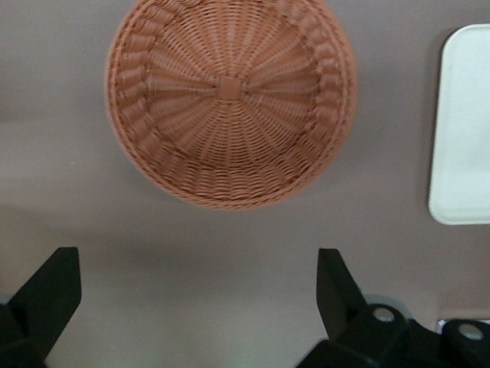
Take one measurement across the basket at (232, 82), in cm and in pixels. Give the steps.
Physical span ≈ 29.0 cm
Edge pixels: (120, 141), (343, 29)
Span in the image = √((343 - 120)² + (141 - 29)²) = 250 px
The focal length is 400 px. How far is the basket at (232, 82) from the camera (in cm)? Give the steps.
Distance from the camera = focal length · physical span / span in the image = 400 · 29.0 / 250 = 46.4 cm
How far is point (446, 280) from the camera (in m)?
0.583
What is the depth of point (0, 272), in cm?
61.7
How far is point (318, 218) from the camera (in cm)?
56.6
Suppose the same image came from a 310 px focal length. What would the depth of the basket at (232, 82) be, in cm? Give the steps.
Distance from the camera = focal length · physical span / span in the image = 310 · 29.0 / 250 = 36.0 cm
